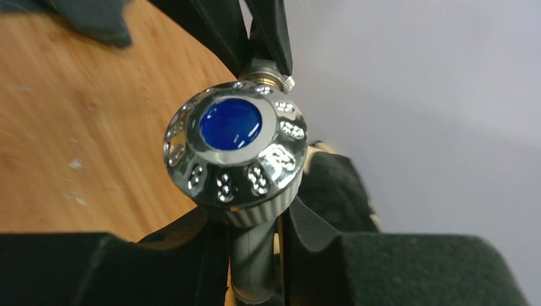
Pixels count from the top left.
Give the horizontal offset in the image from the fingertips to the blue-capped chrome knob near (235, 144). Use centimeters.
left 0.3 cm
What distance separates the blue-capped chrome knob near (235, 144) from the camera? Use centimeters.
around 7.3 cm
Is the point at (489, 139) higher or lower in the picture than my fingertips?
higher
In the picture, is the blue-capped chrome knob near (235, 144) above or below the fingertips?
above
